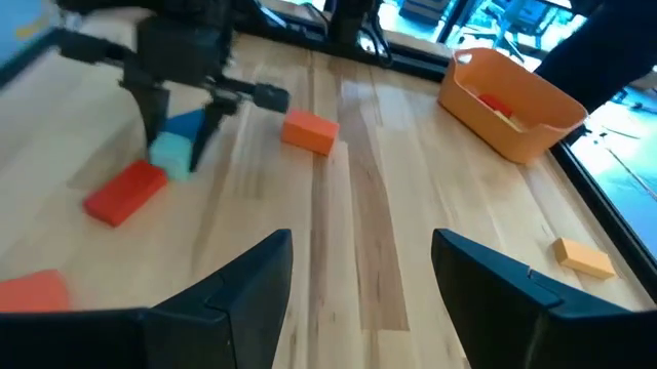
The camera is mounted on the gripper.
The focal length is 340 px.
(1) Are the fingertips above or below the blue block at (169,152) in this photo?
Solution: below
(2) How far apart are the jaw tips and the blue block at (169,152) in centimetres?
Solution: 25.1 centimetres
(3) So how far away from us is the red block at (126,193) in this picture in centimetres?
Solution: 27.9 centimetres
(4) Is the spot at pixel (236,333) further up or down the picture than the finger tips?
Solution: down
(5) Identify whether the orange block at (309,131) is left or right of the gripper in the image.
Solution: left
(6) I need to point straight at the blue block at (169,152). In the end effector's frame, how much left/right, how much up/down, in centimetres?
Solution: left 15.9 centimetres / down 2.1 centimetres
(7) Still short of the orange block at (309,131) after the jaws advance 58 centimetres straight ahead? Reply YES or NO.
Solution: NO
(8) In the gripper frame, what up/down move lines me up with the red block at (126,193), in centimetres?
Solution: down 4.8 centimetres
